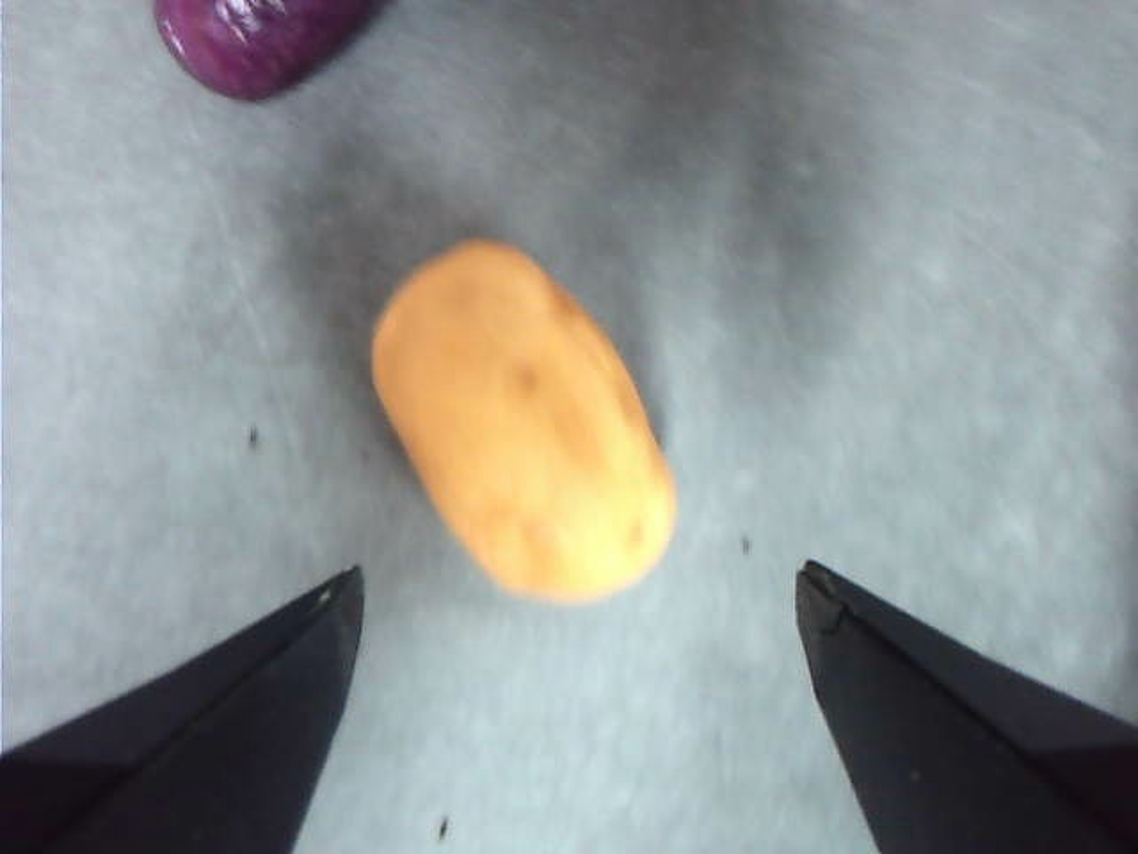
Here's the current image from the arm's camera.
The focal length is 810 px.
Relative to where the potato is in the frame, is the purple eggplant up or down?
up
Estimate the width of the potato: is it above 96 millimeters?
No
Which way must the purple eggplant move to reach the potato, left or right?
right
